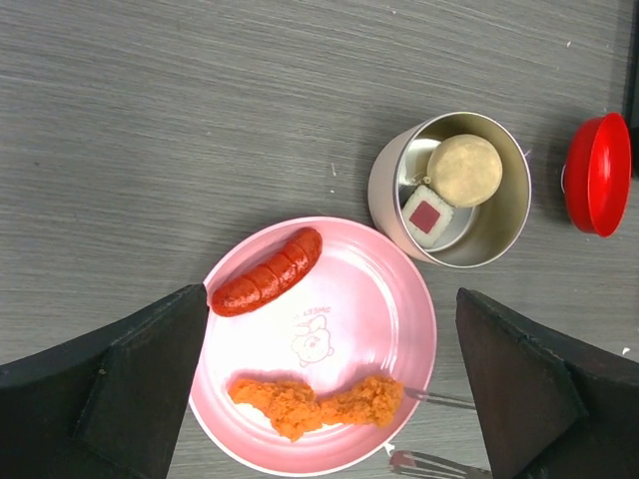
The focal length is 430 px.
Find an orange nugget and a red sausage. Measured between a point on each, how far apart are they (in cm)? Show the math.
Orange nugget: at (367, 403), depth ≈ 33.5 cm
Red sausage: at (271, 278), depth ≈ 31.3 cm
Difference in the image plane ≈ 12.2 cm
Depth difference = 33.5 − 31.3 = 2.2 cm
Straight-line distance = √(difference in the image plane² + depth difference²) = √(12.2² + 2.2²) = 12.4 cm
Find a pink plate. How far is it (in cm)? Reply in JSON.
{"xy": [347, 328], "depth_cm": 35.6}
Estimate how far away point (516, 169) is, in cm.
33.5
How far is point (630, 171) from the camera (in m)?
0.431
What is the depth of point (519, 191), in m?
0.338
